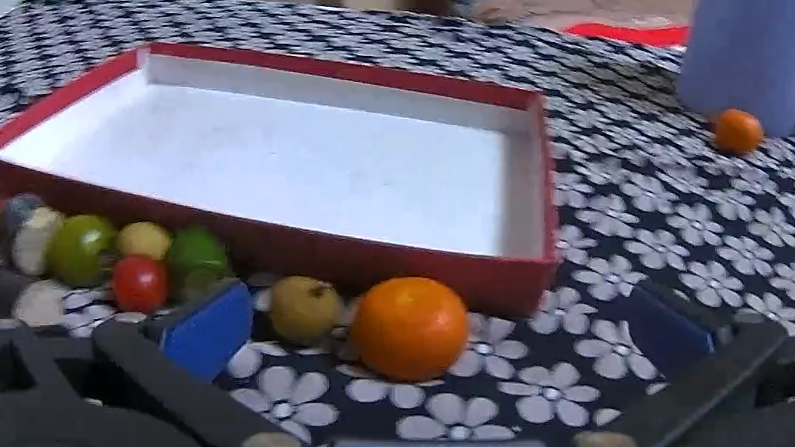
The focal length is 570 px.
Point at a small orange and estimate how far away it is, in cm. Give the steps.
Location: (408, 331)
Endpoints: (357, 310), (463, 347)
Span in pixels = √((463 - 357)² + (347 - 310)²) = 112 px
Real span ≈ 4.2 cm
Depth = focal length × real span / span in pixels = 570 × 4.2 / 112 = 21.4 cm
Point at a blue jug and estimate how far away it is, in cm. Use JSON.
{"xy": [757, 51], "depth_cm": 47.4}
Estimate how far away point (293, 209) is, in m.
0.304
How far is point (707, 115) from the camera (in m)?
0.517
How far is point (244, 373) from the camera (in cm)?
19.1
